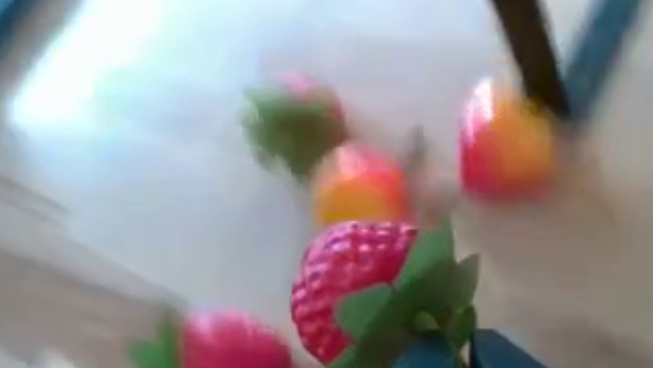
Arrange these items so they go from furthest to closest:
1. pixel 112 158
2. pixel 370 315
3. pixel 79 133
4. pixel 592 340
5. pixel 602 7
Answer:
pixel 79 133
pixel 112 158
pixel 602 7
pixel 592 340
pixel 370 315

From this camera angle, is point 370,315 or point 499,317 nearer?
point 370,315

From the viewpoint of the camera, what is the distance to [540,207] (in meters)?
0.203

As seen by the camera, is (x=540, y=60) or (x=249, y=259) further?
(x=249, y=259)

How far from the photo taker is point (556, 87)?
19.8 cm

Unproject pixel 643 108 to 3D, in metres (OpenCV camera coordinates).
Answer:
(0.099, -0.024, 0.201)

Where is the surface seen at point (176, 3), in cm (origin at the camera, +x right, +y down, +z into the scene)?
(-8.0, -9.7, 38.5)

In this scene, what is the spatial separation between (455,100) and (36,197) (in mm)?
225

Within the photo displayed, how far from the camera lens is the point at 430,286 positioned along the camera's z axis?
0.364ft

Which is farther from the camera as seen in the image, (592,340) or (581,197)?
(581,197)

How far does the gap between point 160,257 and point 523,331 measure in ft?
0.521

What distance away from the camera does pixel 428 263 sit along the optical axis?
112 millimetres

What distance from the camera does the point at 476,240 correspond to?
0.209m

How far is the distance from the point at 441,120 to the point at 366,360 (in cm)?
14.6

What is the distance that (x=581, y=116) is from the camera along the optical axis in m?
0.212

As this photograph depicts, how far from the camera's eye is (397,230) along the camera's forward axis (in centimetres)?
12.8

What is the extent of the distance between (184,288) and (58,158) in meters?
0.139

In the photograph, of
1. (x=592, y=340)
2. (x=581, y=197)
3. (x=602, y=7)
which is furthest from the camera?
(x=602, y=7)

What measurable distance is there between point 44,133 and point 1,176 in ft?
0.110

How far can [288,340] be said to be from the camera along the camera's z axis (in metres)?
0.227

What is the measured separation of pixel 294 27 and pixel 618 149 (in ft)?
0.553

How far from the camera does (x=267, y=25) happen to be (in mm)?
330

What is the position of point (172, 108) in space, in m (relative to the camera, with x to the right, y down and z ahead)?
(-0.072, -0.035, 0.334)
